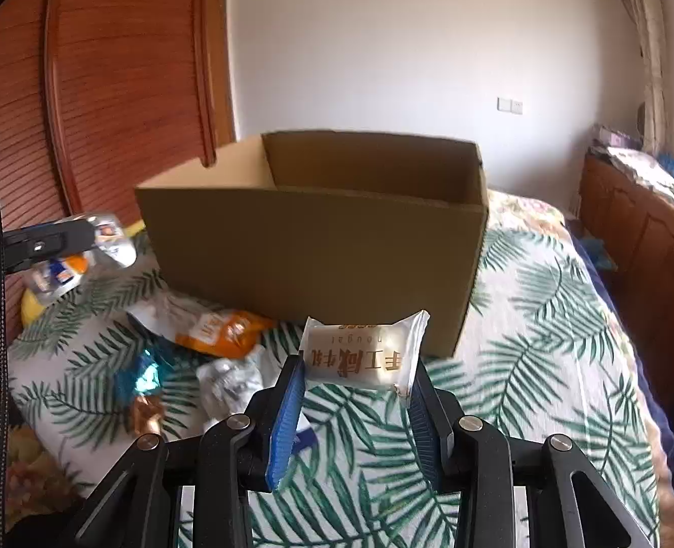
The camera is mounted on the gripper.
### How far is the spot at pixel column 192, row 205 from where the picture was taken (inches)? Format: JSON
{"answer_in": 8.8}

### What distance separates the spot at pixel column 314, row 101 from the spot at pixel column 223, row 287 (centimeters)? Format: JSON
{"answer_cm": 201.3}

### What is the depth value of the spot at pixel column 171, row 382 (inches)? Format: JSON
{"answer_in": 8.3}

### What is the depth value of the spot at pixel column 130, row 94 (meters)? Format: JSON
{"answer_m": 0.740}

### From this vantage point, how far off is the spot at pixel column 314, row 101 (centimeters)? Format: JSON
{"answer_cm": 189.1}

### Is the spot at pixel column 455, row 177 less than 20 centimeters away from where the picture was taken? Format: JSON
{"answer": false}

